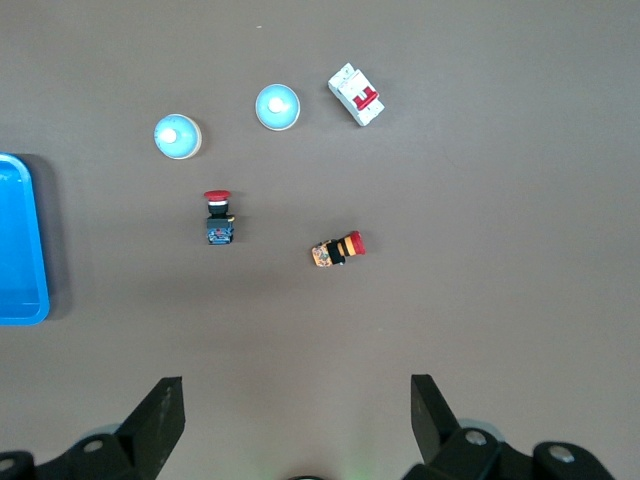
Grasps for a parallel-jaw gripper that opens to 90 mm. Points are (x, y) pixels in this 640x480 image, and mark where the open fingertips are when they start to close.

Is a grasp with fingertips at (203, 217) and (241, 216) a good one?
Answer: Yes

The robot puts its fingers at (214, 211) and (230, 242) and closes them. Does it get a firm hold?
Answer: No

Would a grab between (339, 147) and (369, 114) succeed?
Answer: No

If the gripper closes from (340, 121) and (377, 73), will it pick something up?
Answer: Yes

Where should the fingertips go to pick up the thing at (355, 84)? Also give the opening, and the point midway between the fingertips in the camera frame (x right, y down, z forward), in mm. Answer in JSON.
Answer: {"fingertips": [[340, 109], [372, 80]], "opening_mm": 57, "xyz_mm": [46, -199, 524]}

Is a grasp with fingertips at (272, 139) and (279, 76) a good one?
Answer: Yes

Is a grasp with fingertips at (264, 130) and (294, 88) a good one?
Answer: Yes

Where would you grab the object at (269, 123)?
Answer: [[257, 127], [300, 90]]

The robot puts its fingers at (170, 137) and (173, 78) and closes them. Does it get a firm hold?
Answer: No

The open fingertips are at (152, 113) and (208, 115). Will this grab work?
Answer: No

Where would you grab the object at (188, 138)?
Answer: [[178, 165], [182, 108]]

